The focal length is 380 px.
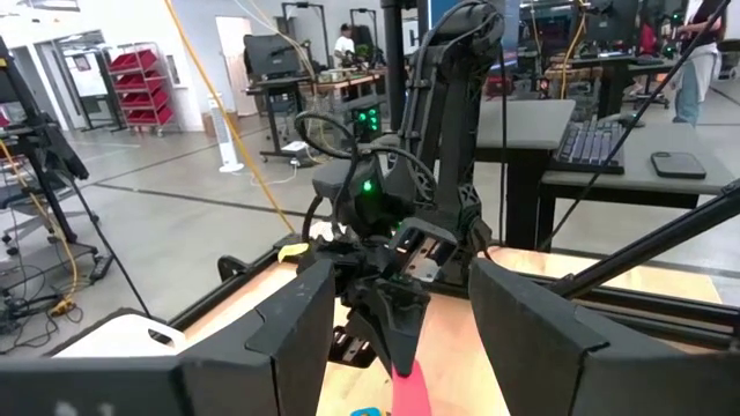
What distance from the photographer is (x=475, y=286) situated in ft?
0.334

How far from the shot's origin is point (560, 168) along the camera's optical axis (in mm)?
865

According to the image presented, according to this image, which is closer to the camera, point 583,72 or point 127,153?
point 583,72

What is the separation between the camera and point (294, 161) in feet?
14.558

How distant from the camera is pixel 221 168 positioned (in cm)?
467.2

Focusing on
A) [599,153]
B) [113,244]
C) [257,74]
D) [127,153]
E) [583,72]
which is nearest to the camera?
[599,153]

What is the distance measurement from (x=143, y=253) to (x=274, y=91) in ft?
7.924

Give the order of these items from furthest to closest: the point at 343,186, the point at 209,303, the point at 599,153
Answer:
the point at 599,153 > the point at 209,303 > the point at 343,186

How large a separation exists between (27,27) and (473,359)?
6730 mm

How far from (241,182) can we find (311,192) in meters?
0.968

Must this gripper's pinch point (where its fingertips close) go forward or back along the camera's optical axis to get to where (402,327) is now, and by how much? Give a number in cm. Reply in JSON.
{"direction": "forward", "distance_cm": 21.7}

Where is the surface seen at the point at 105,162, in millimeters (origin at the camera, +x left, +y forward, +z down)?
(3590, 4980, -660)

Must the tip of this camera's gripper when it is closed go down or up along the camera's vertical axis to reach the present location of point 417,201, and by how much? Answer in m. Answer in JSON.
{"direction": "up", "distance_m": 0.031}

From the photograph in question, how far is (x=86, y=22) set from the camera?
5108 millimetres

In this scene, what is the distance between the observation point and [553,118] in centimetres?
105.3

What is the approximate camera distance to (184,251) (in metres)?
2.701

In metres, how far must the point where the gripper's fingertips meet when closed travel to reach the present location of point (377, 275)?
0.245

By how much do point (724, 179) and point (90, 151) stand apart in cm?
660.5

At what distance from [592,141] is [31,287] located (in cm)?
310.7

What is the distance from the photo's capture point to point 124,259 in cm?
264.1

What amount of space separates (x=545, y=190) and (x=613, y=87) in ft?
9.206

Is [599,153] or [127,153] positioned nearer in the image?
[599,153]

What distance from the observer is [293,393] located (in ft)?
0.214

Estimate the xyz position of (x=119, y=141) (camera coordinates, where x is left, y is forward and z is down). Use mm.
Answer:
(3953, 5787, -1092)

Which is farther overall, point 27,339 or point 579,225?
point 579,225

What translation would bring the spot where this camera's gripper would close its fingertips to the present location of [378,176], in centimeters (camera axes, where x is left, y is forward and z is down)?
(0.4, 28.9, -5.6)

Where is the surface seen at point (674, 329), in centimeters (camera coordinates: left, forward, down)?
(-38.4, 47.0, 15.1)
